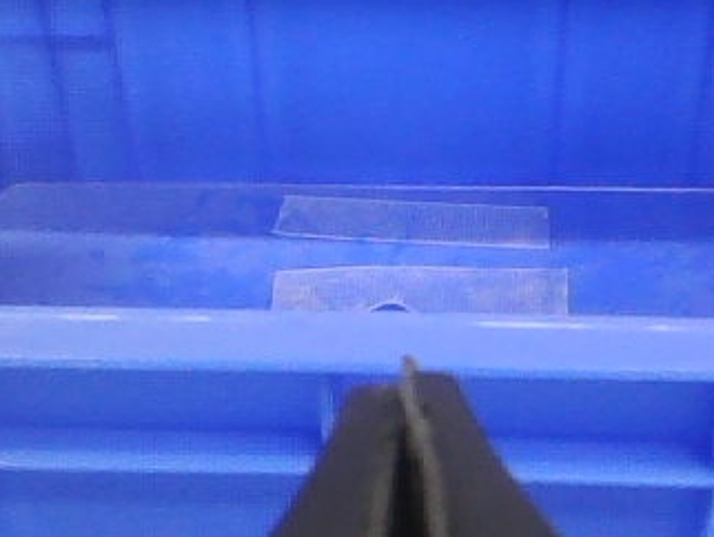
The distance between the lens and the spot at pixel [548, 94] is 49.4 centimeters.
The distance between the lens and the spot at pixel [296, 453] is 19.9 centimeters.
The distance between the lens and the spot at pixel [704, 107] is 49.3 centimeters.
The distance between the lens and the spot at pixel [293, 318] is 18.9 centimeters.
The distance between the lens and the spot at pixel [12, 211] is 52.1 centimeters.
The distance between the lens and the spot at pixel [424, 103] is 50.1 centimeters.
